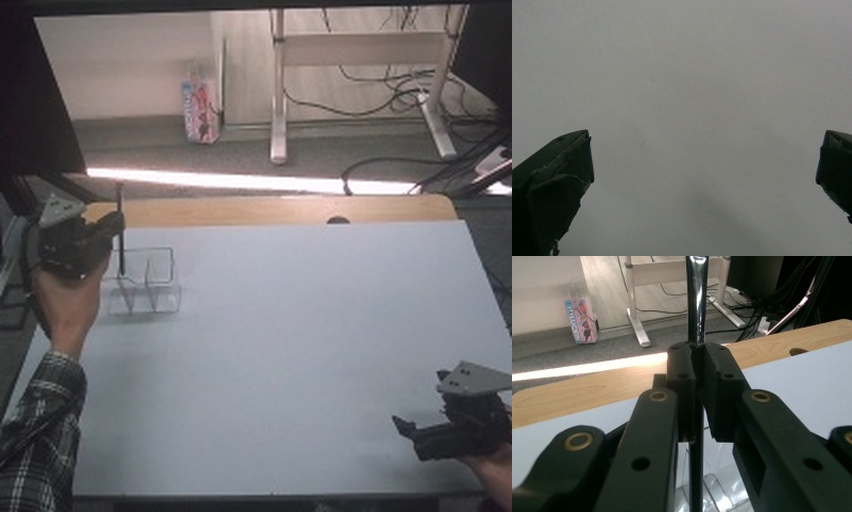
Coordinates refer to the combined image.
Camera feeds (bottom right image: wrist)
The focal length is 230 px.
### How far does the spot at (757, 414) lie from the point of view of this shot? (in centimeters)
7.1 centimeters

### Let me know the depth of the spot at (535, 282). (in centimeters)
138.8 centimeters

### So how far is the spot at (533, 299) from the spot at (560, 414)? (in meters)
1.441 meters

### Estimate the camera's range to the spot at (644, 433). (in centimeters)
6.4 centimeters

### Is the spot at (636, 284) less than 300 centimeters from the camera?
Yes

